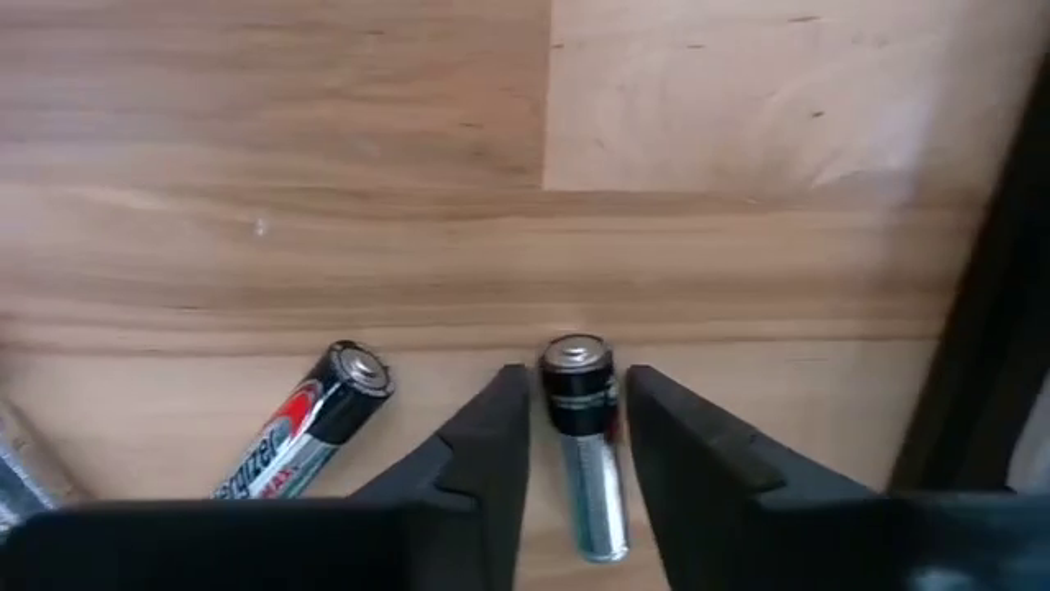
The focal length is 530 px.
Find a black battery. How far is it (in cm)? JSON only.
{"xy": [304, 430], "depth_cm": 9.3}
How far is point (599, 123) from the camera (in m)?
0.09
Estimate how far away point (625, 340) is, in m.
0.10
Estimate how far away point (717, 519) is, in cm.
6.6
